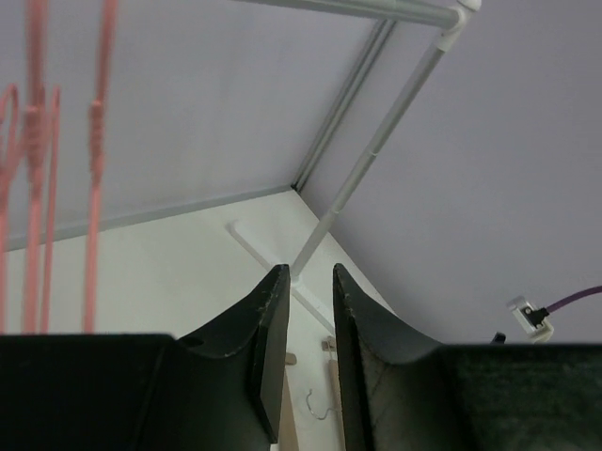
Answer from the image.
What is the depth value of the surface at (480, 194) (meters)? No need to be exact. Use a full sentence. In this image, the depth of the surface at (480, 194) is roughly 0.75 m.
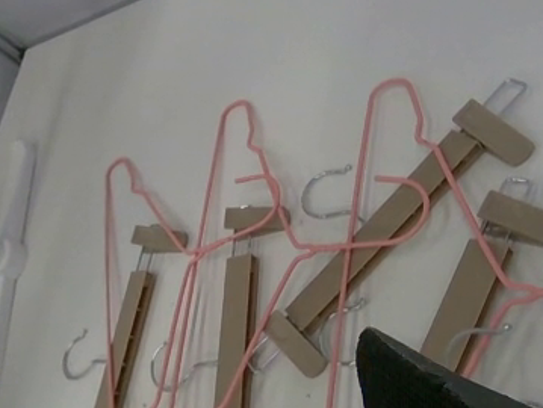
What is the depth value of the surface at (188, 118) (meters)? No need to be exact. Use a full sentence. In this image, the depth of the surface at (188, 118) is roughly 0.66 m.
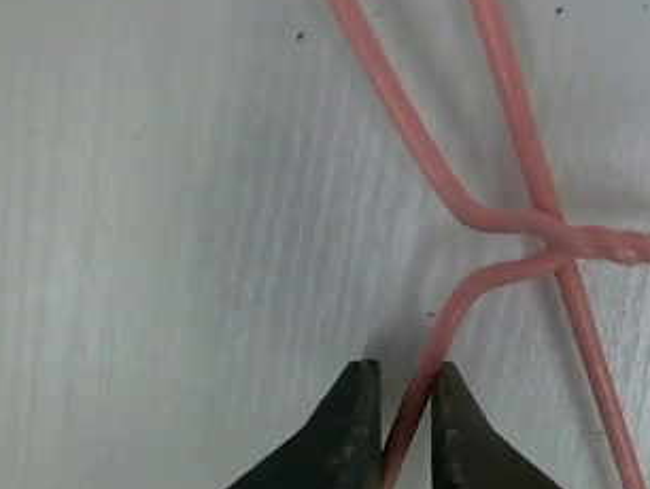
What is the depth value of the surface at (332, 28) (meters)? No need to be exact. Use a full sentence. In this image, the depth of the surface at (332, 28) is roughly 0.14 m.
